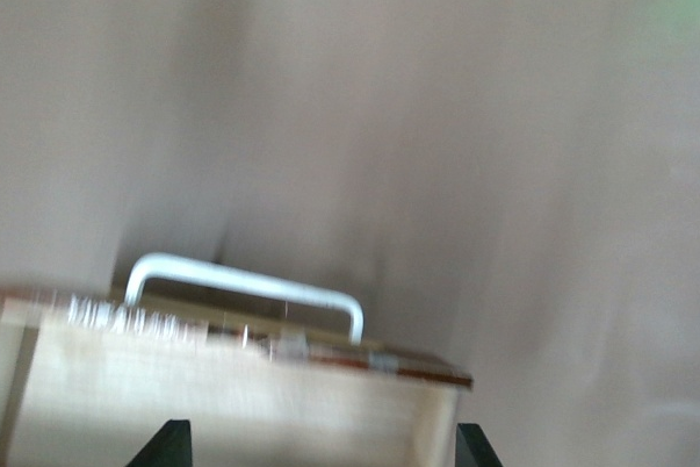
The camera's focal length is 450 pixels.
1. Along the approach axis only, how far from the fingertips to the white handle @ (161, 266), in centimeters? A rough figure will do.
about 26 cm
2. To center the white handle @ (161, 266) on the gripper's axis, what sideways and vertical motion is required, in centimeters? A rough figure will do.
left: 17 cm, up: 4 cm
